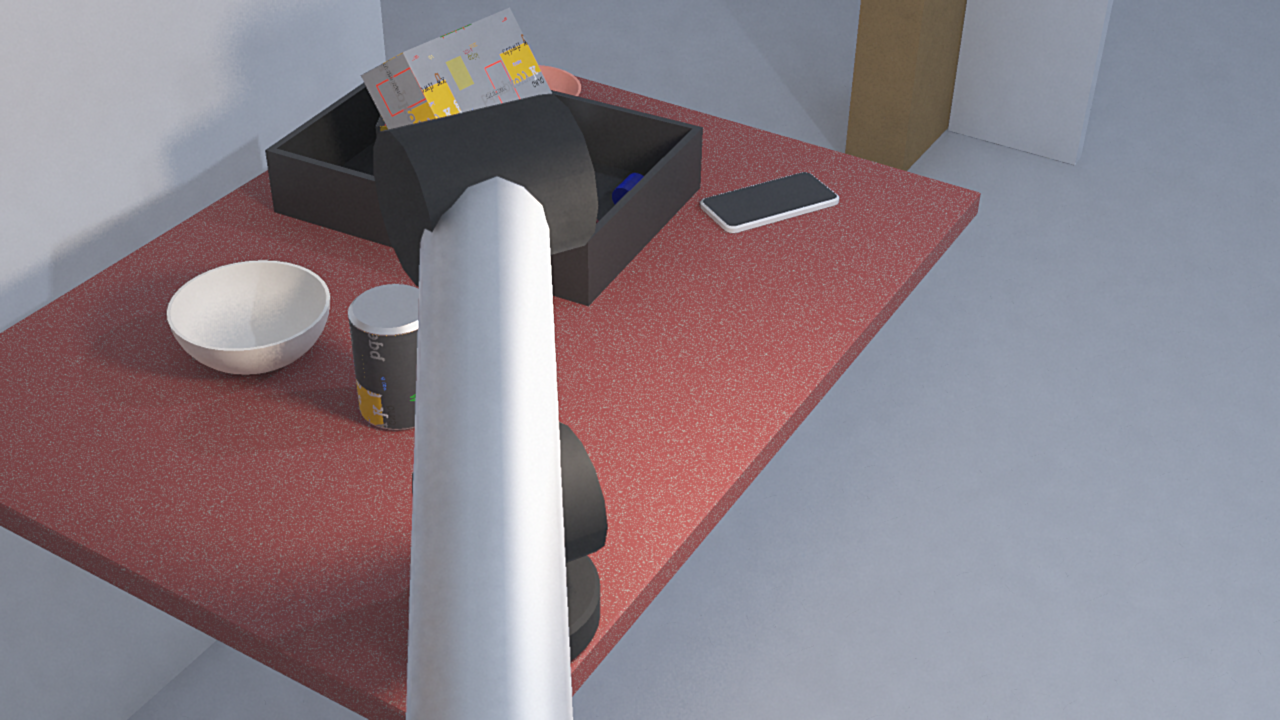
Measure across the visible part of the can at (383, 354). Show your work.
Real span: about 12.5 cm
Opposite edges: (383, 285), (383, 428)
Apparent span = 428 - 285 = 143 px
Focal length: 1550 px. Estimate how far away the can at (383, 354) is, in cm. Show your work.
Distance = focal length * real span / apparent span = 1550 * 12.5 / 143 = 135.5 cm
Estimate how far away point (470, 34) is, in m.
1.613
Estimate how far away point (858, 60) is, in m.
3.173
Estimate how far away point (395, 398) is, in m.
1.330
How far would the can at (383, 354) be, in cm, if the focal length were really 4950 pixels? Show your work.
Distance = focal length * real span / apparent span = 4950 * 12.5 / 143 = 432.7 cm
